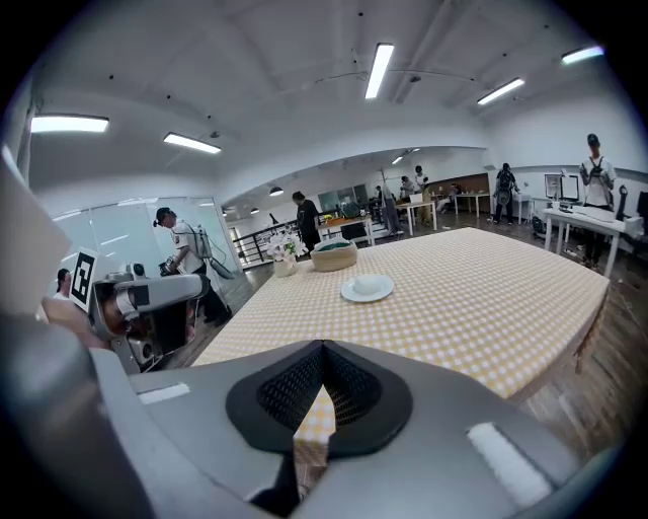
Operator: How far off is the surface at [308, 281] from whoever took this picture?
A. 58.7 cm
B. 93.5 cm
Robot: A
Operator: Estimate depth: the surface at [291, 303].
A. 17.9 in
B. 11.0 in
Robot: A
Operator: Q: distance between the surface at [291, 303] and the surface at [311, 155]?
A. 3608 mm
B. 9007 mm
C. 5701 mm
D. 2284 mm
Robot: A
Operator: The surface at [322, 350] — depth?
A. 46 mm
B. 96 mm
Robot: B
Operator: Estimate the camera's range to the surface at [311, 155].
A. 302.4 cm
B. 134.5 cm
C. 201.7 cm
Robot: A
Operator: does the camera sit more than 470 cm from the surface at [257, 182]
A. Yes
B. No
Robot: B
